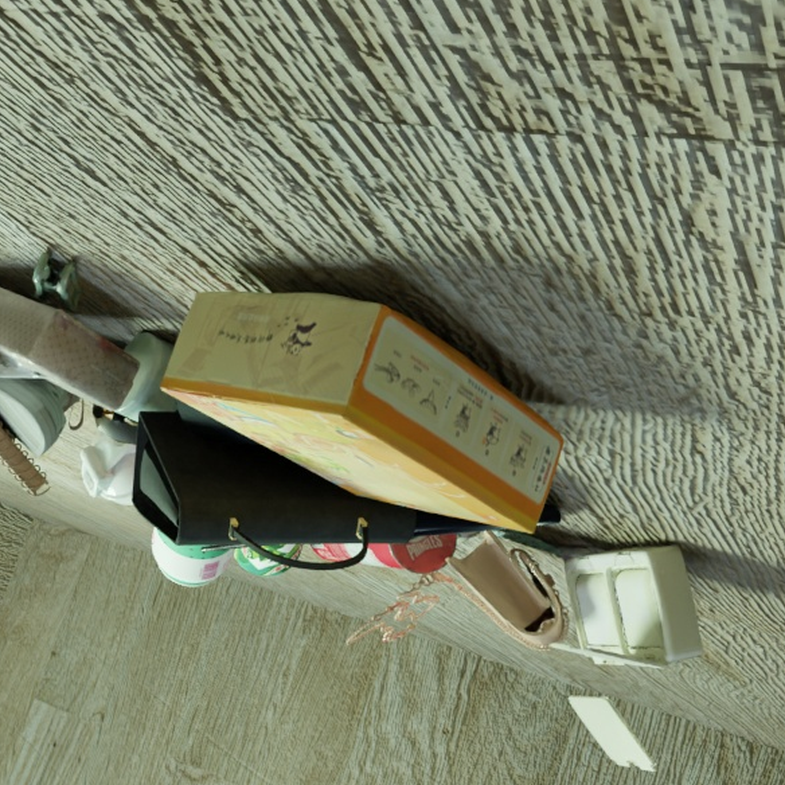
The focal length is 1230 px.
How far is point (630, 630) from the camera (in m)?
0.99
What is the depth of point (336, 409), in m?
0.68
